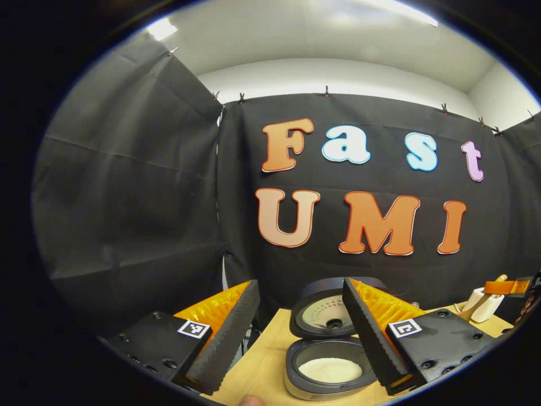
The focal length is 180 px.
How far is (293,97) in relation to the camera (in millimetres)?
902

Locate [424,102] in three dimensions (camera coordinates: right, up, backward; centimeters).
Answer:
(91.9, 74.6, -63.8)

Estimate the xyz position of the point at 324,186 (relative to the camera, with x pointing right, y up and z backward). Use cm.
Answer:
(24.6, 8.4, -78.9)

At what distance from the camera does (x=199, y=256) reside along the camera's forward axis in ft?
2.53

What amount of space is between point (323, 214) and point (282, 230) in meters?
0.22

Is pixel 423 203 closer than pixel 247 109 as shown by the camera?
Yes

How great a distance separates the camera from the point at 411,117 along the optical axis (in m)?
0.65

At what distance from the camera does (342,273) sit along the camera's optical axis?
72.4 cm

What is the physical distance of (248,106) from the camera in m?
1.00

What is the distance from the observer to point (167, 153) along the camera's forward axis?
2.146ft

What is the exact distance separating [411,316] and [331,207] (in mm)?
731

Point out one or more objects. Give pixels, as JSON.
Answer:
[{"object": "rice cooker", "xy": [326, 384]}]

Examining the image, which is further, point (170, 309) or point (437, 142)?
point (437, 142)

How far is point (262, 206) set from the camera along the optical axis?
909 millimetres

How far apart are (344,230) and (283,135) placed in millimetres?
624

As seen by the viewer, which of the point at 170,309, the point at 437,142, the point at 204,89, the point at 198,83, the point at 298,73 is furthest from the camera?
the point at 298,73

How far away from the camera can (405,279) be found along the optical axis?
60.1 centimetres

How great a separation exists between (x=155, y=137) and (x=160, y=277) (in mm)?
604
